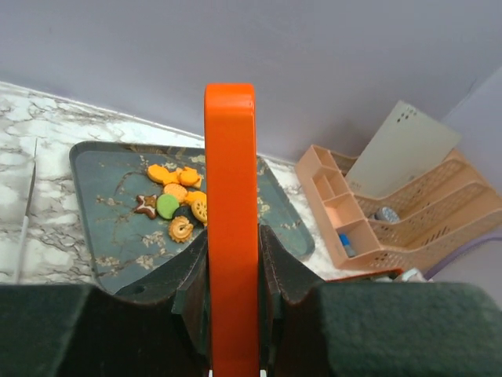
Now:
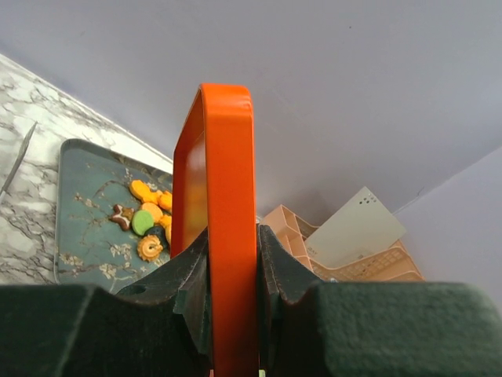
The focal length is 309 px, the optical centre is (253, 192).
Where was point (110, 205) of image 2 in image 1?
[133, 197]
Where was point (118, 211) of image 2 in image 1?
[141, 202]
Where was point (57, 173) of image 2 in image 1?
[73, 181]
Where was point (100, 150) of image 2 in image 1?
[109, 146]
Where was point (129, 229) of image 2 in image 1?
[156, 216]
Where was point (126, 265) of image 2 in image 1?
[162, 251]
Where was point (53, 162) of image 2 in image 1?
[68, 171]
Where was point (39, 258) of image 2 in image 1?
[78, 267]
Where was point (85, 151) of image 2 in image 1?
[95, 152]
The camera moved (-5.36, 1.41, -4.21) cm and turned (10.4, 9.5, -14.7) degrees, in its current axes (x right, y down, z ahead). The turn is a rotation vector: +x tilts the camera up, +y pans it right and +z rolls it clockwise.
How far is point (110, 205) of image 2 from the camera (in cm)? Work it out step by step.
In image 1: (133, 197)
Lens distortion: small
With the camera's turn undone = (133, 197) rotated by (-10.4, -9.5, 14.7) degrees = (64, 215)
Shift in x = 64 - 110 = -46 px
Pixels from centre = 64 - 253 = -189 px
Depth = (focal length * move right - pixels from centre * move ahead) / shift = (309 * (-5.36) - (-189) * (-4.21)) / (-46) = (-1656.24 - 795.69) / (-46) = -2451.93 / (-46) = 53.3 cm
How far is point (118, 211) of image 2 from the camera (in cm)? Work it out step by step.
In image 1: (141, 202)
Lens distortion: small
With the camera's turn undone = (141, 202) rotated by (-10.4, -9.5, 14.7) degrees = (71, 223)
Shift in x = 71 - 118 = -47 px
Pixels from centre = 71 - 253 = -182 px
Depth = (focal length * move right - pixels from centre * move ahead) / shift = (309 * (-5.36) - (-182) * (-4.21)) / (-47) = (-1656.24 - 766.22) / (-47) = -2422.46 / (-47) = 51.5 cm
